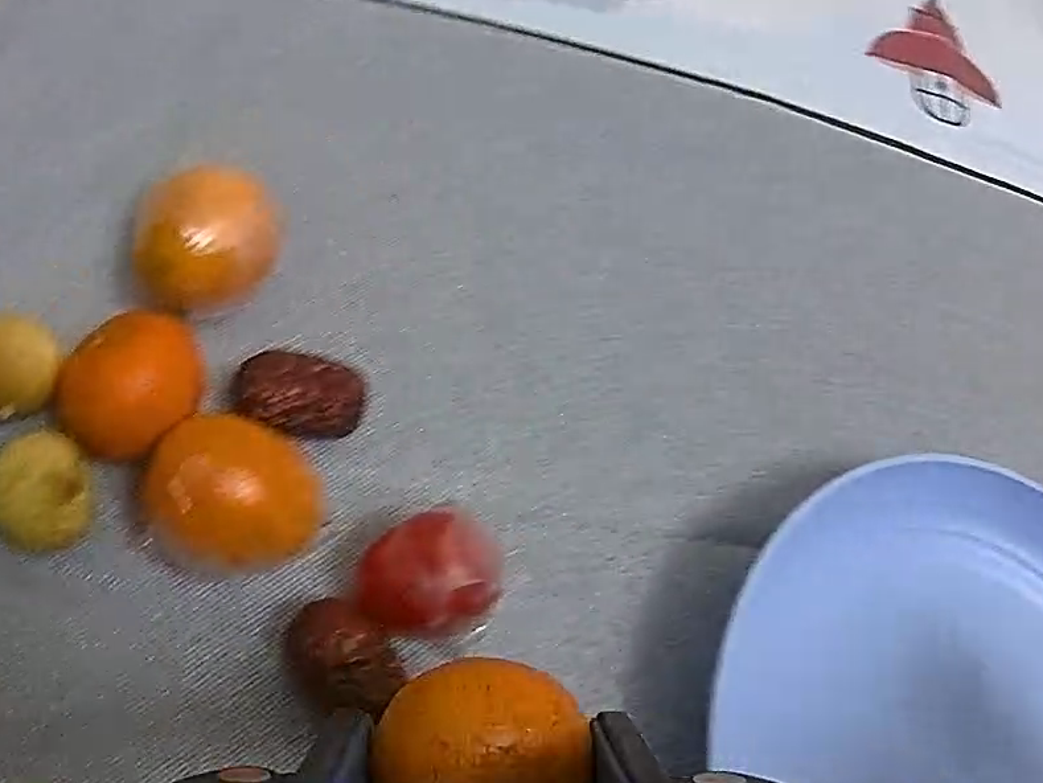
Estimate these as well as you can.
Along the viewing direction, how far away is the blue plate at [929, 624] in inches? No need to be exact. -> 10 in
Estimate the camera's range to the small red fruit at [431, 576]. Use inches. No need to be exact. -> 8 in
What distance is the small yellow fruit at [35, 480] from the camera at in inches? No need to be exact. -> 8 in
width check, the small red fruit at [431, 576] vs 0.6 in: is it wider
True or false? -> true
